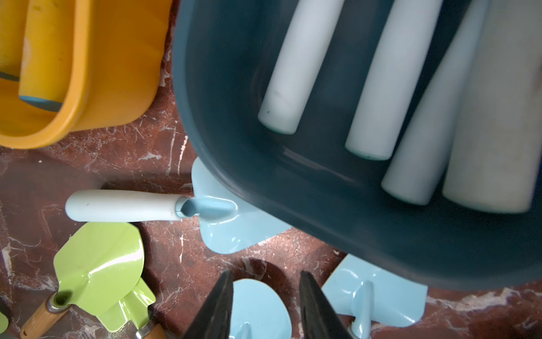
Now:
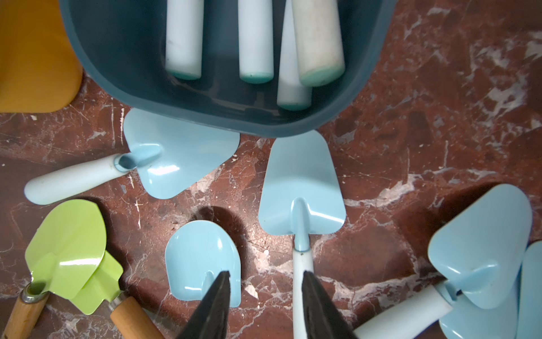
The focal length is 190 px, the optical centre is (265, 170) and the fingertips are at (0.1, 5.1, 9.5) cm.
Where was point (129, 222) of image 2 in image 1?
[170, 253]
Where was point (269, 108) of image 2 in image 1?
[364, 183]
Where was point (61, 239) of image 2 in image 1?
[94, 257]
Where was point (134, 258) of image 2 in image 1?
[168, 288]
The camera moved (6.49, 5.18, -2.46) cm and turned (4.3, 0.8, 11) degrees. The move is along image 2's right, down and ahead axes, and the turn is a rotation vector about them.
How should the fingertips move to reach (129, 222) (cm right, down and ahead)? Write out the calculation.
Same point in image 1: (170, 253)
Lens distortion: small
Without the rotation = (170, 253) rotated by (-4.3, -0.8, -11) degrees = (183, 289)
Shift in y = 289 − 222 = 67 px
Pixels from centre = 289 − 170 = 119 px
Depth = (focal length × move down − pixels from centre × move ahead) / shift = (190 × 5.18 − 119 × (-2.46)) / 67 = (984.2 − (-292.74)) / 67 = 1276.94 / 67 = 19.1 cm
Right of the camera ≈ -13.7 cm
Down from the camera ≈ 4.9 cm
Offset = (right, down, depth) − fingertips = (-13.7, 4.9, 19.1) − (0.1, 5.1, 9.5) = (-13.8, -0.2, 9.6) cm
Between the fingers? no
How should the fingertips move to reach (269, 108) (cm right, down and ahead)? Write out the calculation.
Same point in image 1: (364, 183)
Lens distortion: small
Without the rotation = (364, 183) rotated by (-4.3, -0.8, -11) degrees = (363, 178)
Shift in x = 363 − 269 = 94 px
Pixels from centre = 363 − 265 = 98 px
Depth = (focal length × move right − pixels from centre × move ahead) / shift = (190 × 6.49 − 98 × (-2.46)) / 94 = (1233.1 − (-241.08)) / 94 = 1474.18 / 94 = 15.7 cm
Right of the camera ≈ 0.3 cm
Down from the camera ≈ -4.7 cm
Offset = (right, down, depth) − fingertips = (0.3, -4.7, 15.7) − (0.1, 5.1, 9.5) = (0.2, -9.8, 6.2) cm
Between the fingers? no
